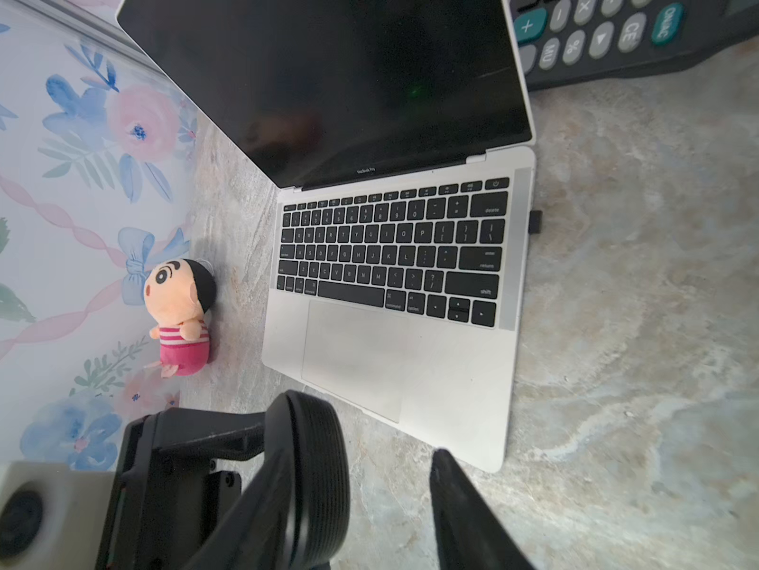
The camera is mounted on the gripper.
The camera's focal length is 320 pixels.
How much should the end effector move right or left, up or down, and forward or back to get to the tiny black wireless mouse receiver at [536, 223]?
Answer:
Right 12.0 centimetres, up 2.4 centimetres, forward 15.8 centimetres
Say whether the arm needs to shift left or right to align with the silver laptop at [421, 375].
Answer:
Right
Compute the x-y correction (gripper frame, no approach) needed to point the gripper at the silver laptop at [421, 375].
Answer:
Right 4.7 centimetres, down 9.8 centimetres
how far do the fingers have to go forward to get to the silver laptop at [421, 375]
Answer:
Around 15.0 centimetres
